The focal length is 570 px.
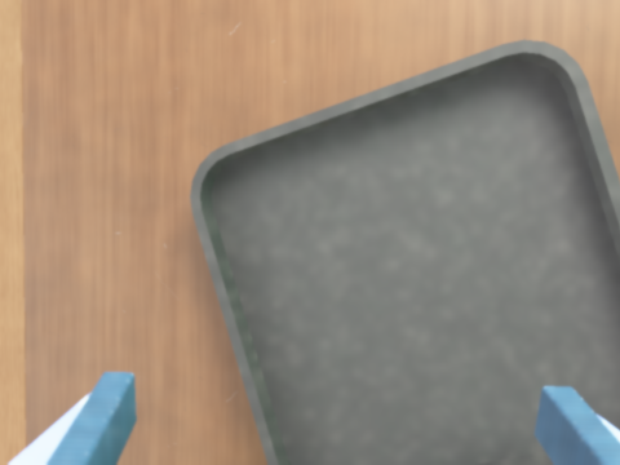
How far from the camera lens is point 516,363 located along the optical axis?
32.4 cm

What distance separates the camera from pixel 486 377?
1.076 feet

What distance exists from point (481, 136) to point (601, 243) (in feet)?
0.28

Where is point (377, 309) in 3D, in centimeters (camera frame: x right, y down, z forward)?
(4.0, 4.5, 33.8)

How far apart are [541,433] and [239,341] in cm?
24.3

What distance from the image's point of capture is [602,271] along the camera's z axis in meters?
0.31

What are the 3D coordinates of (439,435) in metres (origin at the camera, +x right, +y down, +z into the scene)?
(0.075, 0.118, 0.335)

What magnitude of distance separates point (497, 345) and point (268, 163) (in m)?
0.17

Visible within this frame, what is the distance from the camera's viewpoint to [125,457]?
14.94 inches

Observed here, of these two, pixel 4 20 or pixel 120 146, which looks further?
pixel 4 20

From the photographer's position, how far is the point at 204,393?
366mm

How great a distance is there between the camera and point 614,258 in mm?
312

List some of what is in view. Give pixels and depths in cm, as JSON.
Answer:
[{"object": "tray", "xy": [437, 270], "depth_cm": 33.0}]

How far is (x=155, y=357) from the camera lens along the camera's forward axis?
1.219 ft

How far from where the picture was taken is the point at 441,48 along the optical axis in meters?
0.33

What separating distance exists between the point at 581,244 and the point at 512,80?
0.10 metres
